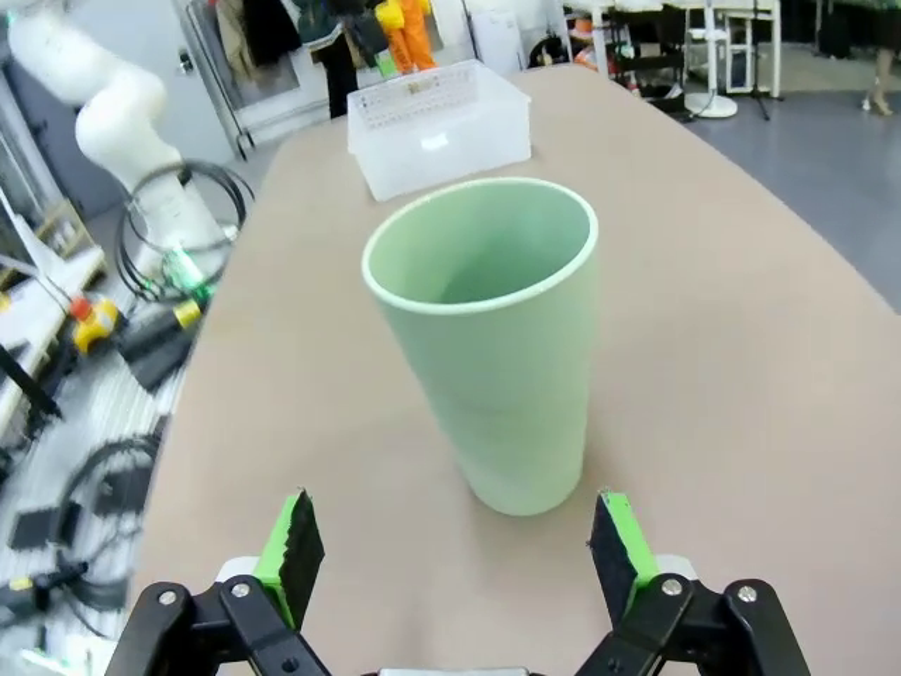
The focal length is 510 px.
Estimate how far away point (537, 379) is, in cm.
18.0
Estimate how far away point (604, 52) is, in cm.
244.6
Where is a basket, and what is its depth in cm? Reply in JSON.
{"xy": [438, 134], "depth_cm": 51.3}
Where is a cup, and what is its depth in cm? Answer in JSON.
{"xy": [493, 354], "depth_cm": 16.8}
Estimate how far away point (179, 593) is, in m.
0.08
